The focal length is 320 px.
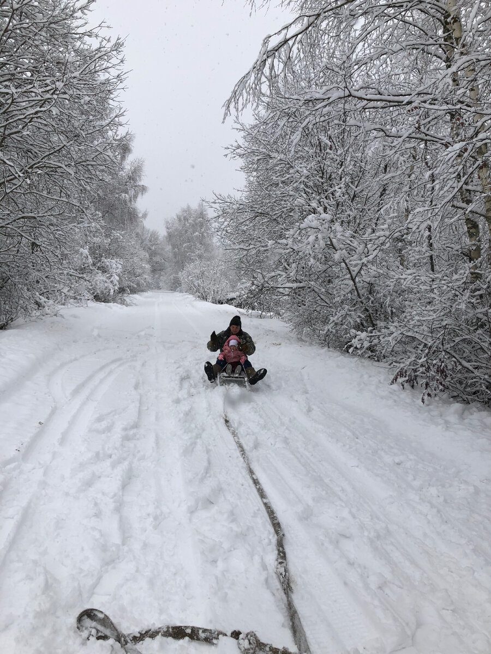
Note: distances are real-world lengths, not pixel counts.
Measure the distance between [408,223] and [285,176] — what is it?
15.5ft

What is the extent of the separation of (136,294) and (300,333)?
26.0 metres

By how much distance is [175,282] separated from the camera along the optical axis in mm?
55000

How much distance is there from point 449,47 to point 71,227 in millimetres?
7812

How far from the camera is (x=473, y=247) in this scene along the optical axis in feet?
15.2

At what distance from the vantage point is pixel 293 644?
178 cm

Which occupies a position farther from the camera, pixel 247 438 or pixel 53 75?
pixel 53 75

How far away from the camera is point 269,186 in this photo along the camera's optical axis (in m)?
9.15

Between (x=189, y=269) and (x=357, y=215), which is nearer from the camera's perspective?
(x=357, y=215)

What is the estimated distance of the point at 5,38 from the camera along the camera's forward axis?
5977 mm

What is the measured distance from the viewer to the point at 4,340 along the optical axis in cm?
647

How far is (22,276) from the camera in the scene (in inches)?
301

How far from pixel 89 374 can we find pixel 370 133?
5.84 m

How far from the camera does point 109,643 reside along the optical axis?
1.68 metres

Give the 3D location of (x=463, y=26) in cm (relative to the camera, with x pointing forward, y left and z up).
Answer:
(399, -272, 375)

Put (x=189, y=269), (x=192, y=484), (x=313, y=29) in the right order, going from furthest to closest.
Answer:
(x=189, y=269)
(x=313, y=29)
(x=192, y=484)

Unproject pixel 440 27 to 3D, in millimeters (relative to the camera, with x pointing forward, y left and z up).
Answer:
(4719, -2877, 4422)

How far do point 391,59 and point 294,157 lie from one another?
3481 mm

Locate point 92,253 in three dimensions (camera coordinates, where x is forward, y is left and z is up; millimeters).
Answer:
(17328, 8288, 4004)

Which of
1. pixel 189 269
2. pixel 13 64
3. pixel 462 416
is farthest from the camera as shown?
pixel 189 269

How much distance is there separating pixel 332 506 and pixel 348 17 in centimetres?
497

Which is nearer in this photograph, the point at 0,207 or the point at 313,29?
the point at 313,29

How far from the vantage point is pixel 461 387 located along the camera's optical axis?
16.1 feet
